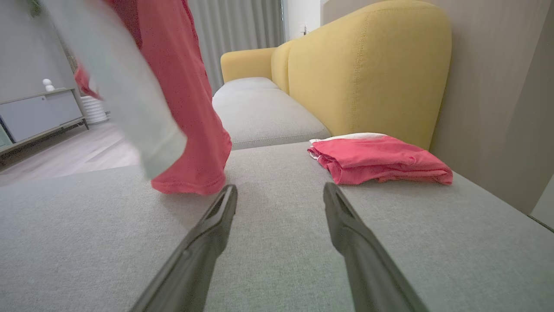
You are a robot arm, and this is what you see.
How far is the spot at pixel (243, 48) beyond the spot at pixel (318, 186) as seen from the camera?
Around 296.0 centimetres, I think.
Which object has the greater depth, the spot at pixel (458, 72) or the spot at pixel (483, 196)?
Looks like the spot at pixel (458, 72).
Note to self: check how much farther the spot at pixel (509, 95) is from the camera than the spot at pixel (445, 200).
The spot at pixel (509, 95) is 18.8 centimetres farther back.
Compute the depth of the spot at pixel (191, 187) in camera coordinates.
28.7 centimetres or so.
